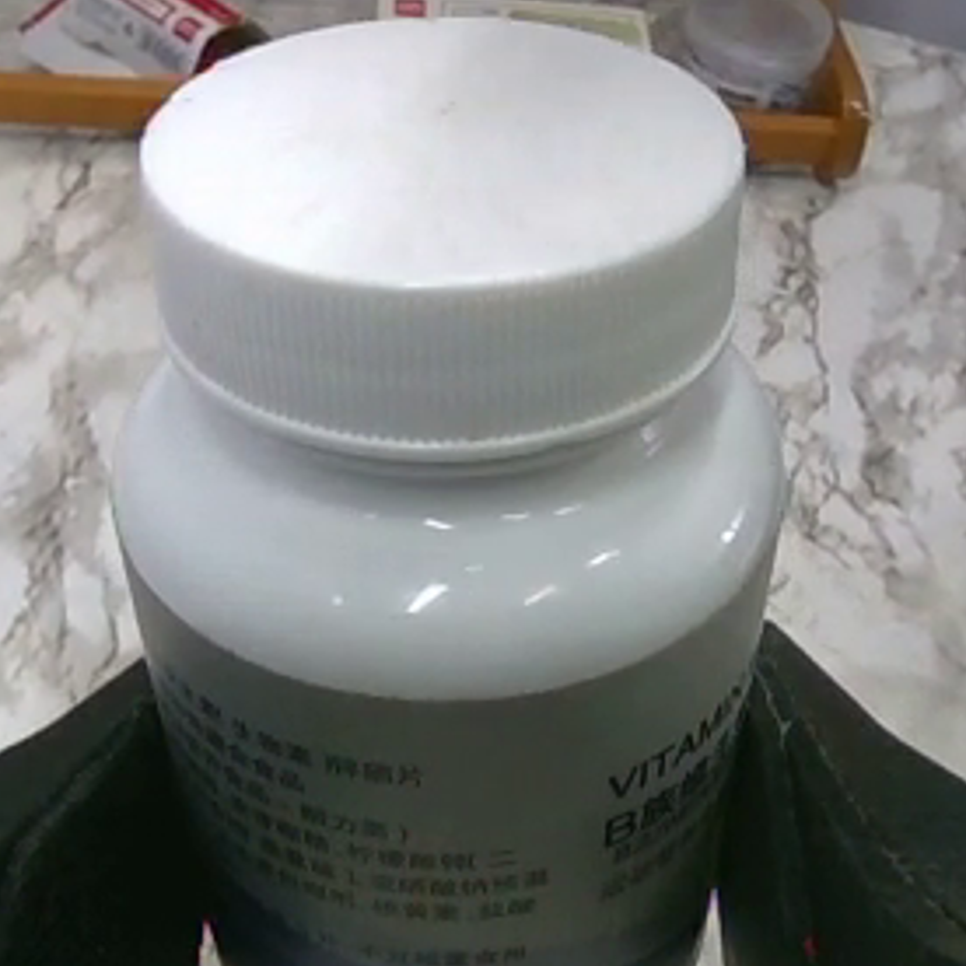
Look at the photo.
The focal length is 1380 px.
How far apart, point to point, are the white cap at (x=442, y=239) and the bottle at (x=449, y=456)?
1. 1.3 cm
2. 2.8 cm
1
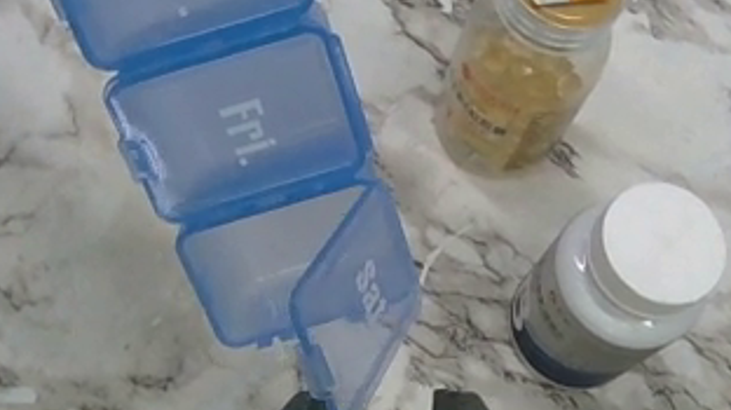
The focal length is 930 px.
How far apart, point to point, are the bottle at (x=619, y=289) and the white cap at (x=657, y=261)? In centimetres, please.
1.4 cm
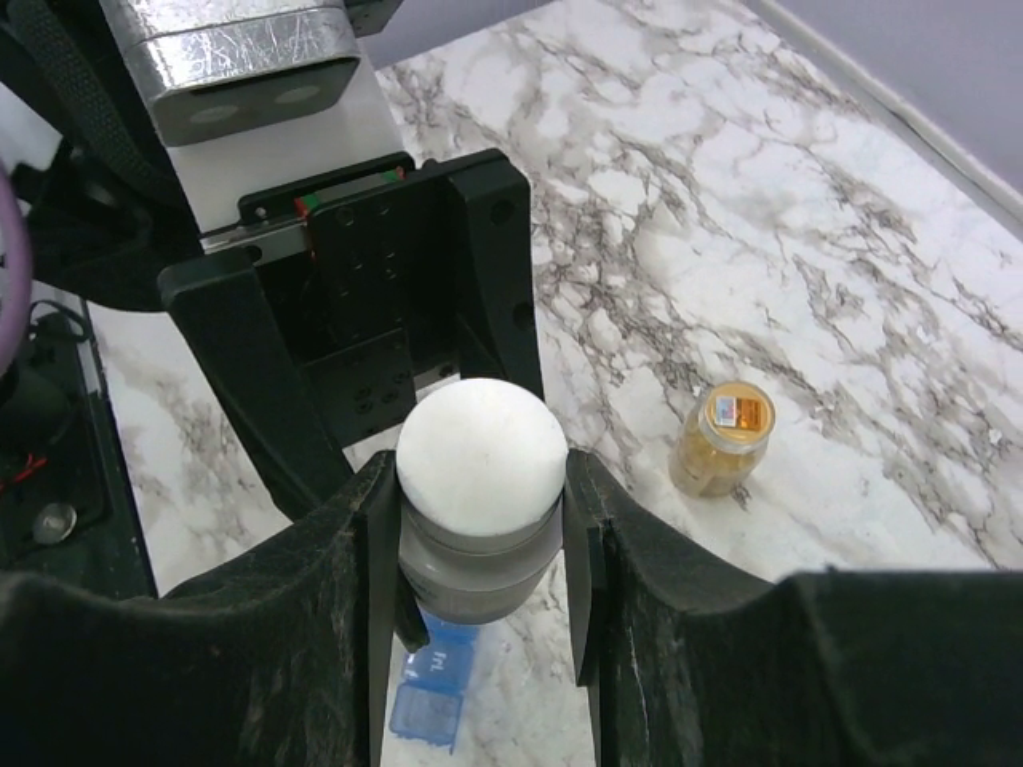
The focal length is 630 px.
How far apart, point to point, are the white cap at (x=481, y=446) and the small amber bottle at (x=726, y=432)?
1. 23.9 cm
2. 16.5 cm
1
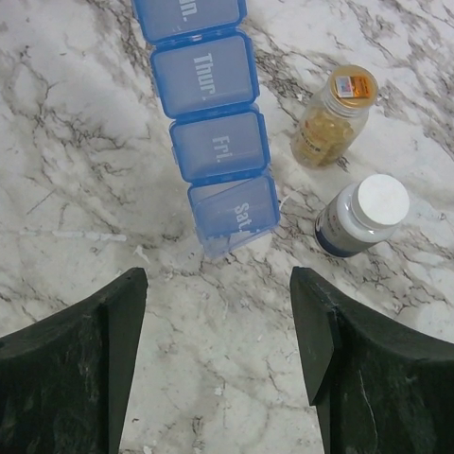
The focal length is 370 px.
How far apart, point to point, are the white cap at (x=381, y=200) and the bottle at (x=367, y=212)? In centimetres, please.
1.4 cm
